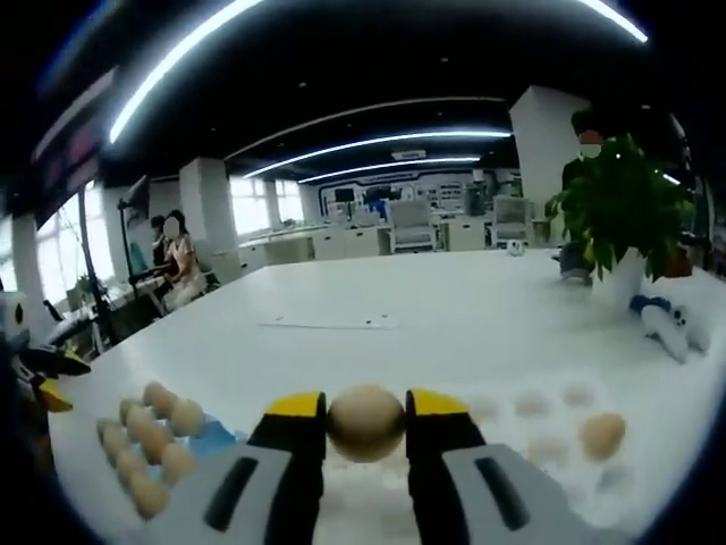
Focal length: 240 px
How do point [396, 308] and point [428, 233] compare, which is closer to the camera?
1: point [396, 308] 2: point [428, 233]
1

What's nearer the camera in this picture, point [368, 436] or point [455, 156]?
1: point [368, 436] 2: point [455, 156]
1

Please identify which of point [364, 229] and point [408, 168] is nearest the camera.
1: point [364, 229] 2: point [408, 168]
1

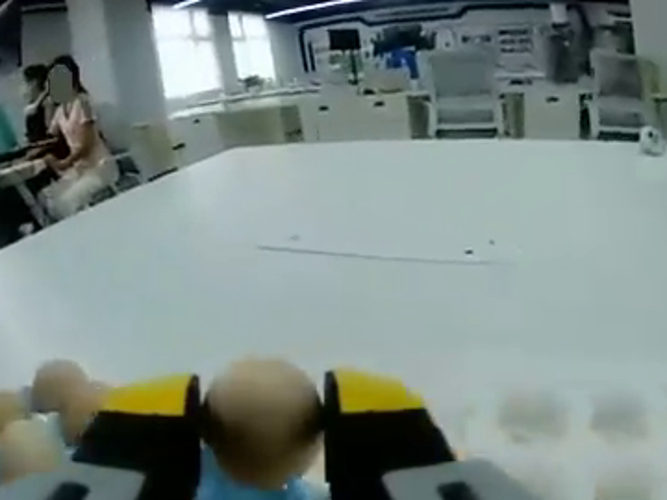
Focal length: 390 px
How do point [351, 391] and point [519, 117] compare, which is closer to the camera?
1: point [351, 391] 2: point [519, 117]
1

What's nearer the camera in this picture, point [454, 387] or point [265, 315]?
1: point [454, 387] 2: point [265, 315]
1

Please identify which of point [460, 245] and point [525, 373] is nearest the camera.
1: point [460, 245] 2: point [525, 373]
2

